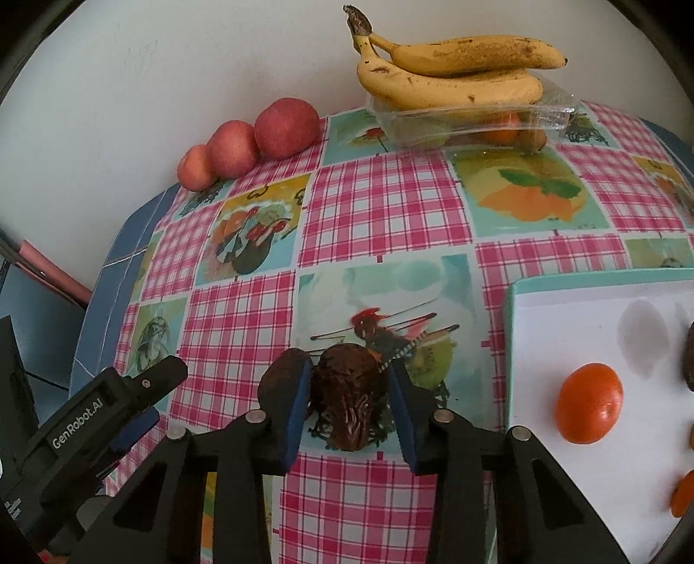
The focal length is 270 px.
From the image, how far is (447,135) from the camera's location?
0.168m

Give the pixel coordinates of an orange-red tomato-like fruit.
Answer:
(590,402)

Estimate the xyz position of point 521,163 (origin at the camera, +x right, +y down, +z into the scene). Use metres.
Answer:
(0.148, -0.114, 0.167)

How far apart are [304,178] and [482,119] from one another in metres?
0.176

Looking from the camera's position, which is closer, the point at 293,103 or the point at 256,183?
the point at 293,103

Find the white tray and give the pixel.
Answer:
[576,311]

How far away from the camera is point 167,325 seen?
9.11 inches

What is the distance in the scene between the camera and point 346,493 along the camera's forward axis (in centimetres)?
12.1

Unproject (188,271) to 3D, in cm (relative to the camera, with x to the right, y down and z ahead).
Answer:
(-16.9, -2.9, 25.0)

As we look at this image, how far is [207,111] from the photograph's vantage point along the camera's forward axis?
0.294 meters

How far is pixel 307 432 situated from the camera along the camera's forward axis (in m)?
0.145

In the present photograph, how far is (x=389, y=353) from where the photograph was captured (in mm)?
149

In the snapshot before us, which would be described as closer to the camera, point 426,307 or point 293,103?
point 426,307

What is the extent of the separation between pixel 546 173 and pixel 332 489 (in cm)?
27.5

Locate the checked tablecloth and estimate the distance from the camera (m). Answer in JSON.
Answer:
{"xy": [243, 320], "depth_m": 0.196}

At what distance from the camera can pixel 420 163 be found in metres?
0.204

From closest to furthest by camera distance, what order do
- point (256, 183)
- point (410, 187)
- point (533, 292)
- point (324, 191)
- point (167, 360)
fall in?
point (533, 292) < point (167, 360) < point (410, 187) < point (324, 191) < point (256, 183)

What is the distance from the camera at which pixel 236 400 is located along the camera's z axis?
170 millimetres

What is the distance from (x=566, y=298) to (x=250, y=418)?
164 mm

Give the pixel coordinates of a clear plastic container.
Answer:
(473, 122)

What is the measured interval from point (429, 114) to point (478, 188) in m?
0.066
